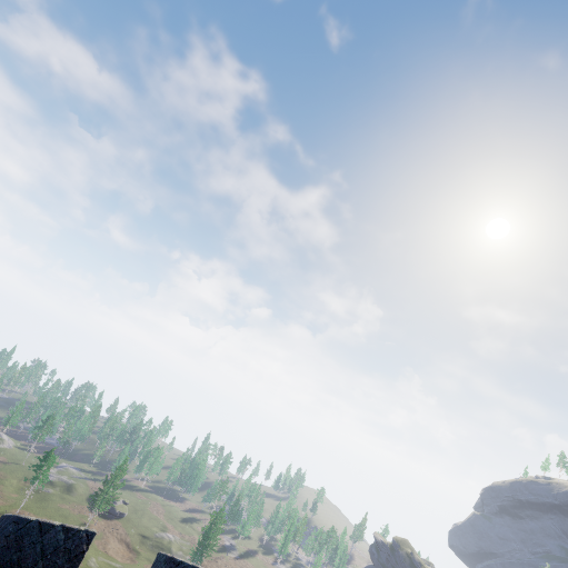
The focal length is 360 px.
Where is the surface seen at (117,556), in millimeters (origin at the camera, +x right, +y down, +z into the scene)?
(-33645, 55173, 66765)

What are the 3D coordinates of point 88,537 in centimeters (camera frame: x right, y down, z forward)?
(-352, 458, 597)

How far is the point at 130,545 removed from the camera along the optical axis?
7331 centimetres

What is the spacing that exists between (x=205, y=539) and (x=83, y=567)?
76.5 feet

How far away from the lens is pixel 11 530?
5.38m

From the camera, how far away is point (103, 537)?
69.5m

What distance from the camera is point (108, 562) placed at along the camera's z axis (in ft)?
203

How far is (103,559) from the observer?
205 feet

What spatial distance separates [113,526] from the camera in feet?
246

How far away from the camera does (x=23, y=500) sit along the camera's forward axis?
225 ft

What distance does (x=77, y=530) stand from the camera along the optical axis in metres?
5.89

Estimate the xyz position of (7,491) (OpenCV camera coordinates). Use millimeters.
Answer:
(-57057, 43190, 68999)

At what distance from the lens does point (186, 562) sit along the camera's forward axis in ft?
20.5
